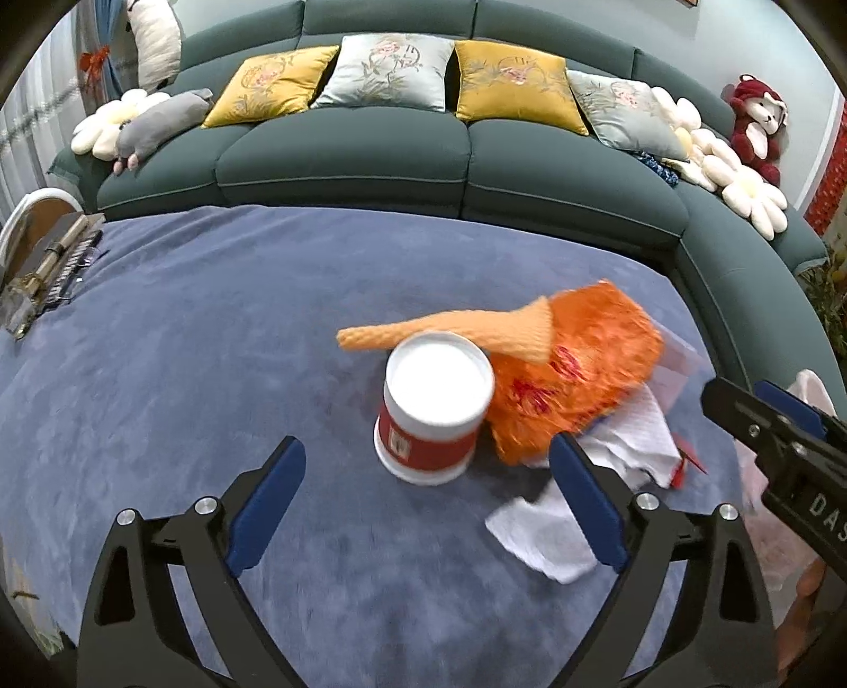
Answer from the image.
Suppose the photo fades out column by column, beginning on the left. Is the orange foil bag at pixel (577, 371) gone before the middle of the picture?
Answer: no
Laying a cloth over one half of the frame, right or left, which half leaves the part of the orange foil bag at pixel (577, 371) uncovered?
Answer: left
